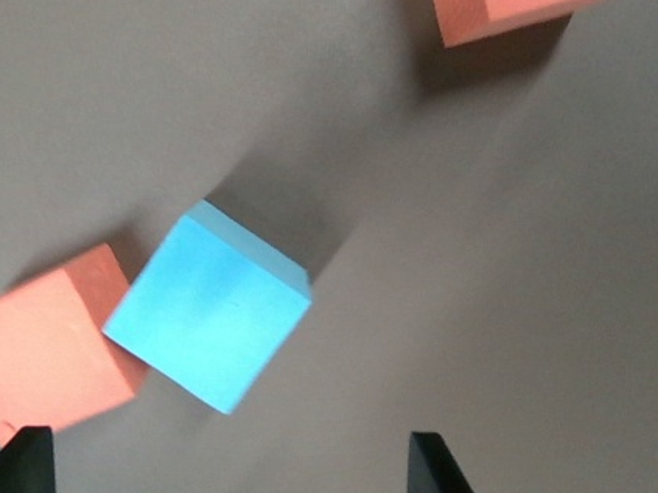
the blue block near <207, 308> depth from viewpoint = 237 mm
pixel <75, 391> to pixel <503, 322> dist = 203 mm
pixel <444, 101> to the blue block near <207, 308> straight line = 148 mm
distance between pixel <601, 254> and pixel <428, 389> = 107 mm
